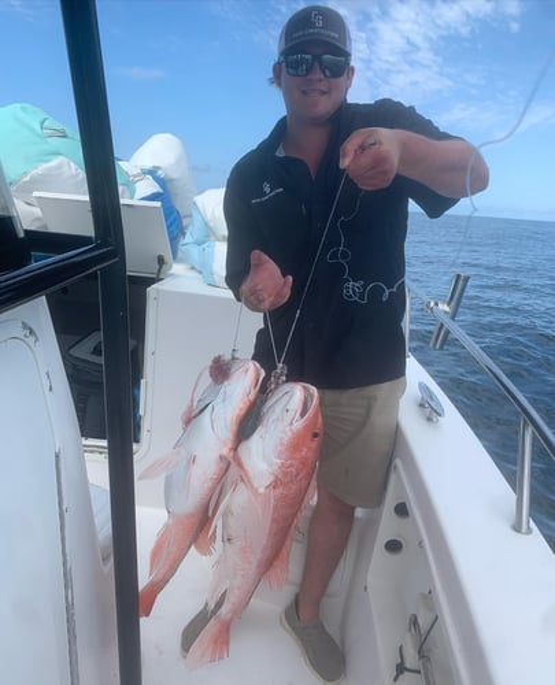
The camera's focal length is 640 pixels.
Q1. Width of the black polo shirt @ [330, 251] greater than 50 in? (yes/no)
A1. no

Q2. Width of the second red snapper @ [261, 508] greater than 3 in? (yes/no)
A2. yes

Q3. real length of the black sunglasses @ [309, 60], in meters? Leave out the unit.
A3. 0.155

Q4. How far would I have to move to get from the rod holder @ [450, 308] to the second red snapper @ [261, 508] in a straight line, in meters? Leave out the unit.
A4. 0.885

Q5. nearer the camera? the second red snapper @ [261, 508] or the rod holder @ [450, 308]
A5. second red snapper

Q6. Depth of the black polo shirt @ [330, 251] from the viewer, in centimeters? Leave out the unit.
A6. 163.8

